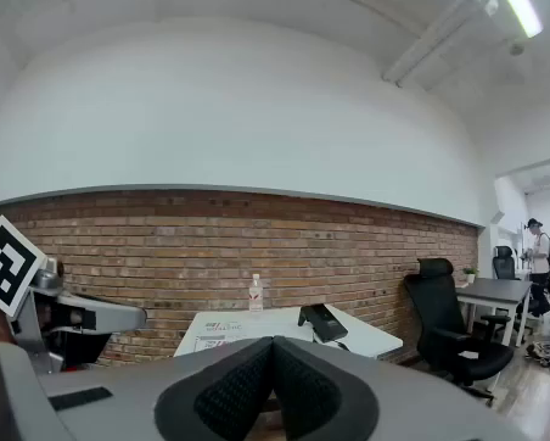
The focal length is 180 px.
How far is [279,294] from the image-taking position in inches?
40.92

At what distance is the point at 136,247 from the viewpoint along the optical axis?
0.906m

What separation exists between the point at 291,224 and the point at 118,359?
1.418m

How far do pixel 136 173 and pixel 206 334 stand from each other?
0.871 m

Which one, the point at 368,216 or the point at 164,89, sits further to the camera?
the point at 368,216

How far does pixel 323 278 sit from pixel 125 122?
5.073 feet

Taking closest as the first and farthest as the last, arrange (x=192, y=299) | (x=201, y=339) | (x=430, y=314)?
1. (x=201, y=339)
2. (x=192, y=299)
3. (x=430, y=314)

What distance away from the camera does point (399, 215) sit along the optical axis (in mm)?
1385

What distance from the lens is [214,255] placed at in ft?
3.276

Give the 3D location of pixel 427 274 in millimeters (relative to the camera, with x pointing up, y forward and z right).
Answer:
(-381, 1145, 1186)

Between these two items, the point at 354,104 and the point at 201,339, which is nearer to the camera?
the point at 201,339

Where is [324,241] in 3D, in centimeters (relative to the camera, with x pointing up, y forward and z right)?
(-13.5, 117.1, 32.1)

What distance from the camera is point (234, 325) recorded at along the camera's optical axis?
2.202ft

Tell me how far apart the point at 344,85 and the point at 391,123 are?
1.616ft

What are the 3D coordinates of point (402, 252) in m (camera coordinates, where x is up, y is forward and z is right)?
(-0.240, 1.333, 1.053)

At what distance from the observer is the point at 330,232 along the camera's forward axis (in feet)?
3.915

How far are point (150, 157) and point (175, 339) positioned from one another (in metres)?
1.029

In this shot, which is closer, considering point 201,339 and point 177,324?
point 201,339

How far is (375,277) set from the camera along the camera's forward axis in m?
1.227

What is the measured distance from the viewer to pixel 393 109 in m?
1.422

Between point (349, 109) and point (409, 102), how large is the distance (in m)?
0.945

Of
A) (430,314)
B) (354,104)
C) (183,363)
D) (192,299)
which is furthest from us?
(354,104)

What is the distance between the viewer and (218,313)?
900mm
